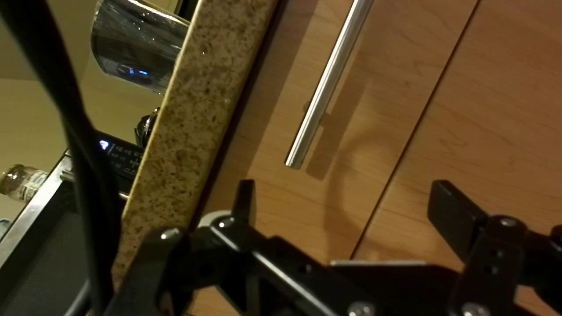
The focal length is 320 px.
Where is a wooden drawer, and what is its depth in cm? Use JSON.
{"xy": [317, 200], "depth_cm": 25.0}
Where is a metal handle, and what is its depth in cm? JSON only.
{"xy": [315, 115], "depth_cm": 20.4}
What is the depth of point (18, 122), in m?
2.60
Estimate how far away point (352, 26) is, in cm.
19.6
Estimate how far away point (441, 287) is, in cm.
8.8
